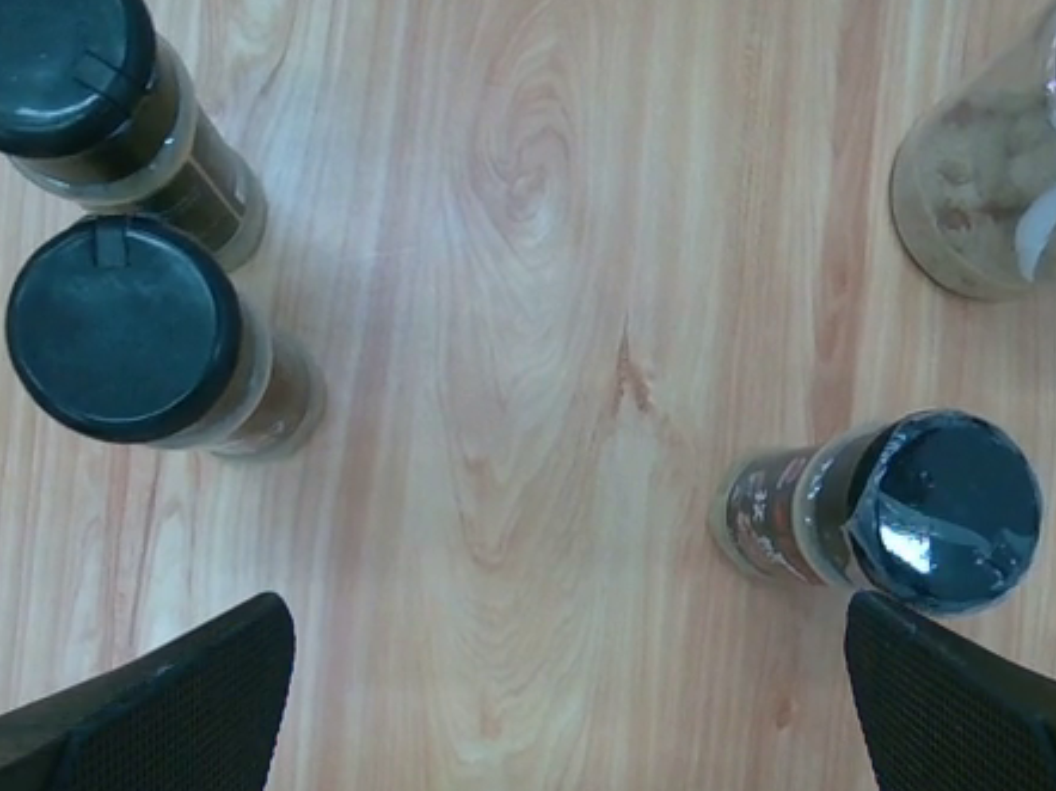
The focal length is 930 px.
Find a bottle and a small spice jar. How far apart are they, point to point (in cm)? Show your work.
Bottle: at (41, 53), depth ≈ 16.1 cm
Small spice jar: at (137, 340), depth ≈ 16.2 cm
Offset across the image ≈ 5.3 cm
Depth offset = 16.2 − 16.1 = 0.1 cm
Straight-line distance = √(offset across the image² + depth offset²) = √(5.3² + 0.1²) = 5.3 cm
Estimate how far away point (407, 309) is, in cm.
27.2
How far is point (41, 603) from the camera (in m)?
0.260
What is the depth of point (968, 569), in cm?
17.9
